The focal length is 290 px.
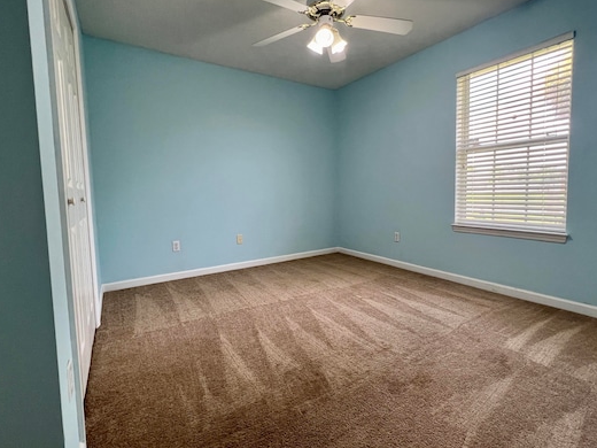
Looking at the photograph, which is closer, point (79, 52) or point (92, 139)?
point (79, 52)

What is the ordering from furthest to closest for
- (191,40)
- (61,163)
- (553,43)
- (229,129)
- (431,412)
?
(229,129) > (191,40) > (553,43) > (431,412) > (61,163)

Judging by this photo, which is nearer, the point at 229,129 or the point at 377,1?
the point at 377,1

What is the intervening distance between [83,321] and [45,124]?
118 centimetres

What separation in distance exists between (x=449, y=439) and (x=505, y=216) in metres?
2.08

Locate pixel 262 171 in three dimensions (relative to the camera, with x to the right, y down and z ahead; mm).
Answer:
(-463, -709, 3835)

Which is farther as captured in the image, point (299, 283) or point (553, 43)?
point (299, 283)

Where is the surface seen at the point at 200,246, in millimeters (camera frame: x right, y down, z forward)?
(-1147, 251, 3517)

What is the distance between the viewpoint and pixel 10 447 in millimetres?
845

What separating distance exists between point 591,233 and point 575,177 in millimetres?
433

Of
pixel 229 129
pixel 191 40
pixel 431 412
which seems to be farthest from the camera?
pixel 229 129

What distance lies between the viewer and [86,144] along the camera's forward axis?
238 cm

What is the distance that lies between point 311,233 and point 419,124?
2113 millimetres

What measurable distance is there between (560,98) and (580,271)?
1352 mm

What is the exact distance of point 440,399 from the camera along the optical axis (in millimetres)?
1380

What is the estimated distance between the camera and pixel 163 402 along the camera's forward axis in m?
1.48

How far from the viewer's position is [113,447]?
124 centimetres

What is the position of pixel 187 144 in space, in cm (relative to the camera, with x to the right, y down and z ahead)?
(-124, -92, 331)

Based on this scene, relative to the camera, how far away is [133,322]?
2.35 m

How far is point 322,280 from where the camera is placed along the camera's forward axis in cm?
321

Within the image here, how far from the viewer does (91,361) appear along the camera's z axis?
1.85 meters

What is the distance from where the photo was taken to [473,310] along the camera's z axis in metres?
2.28

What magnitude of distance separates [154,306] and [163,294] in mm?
277
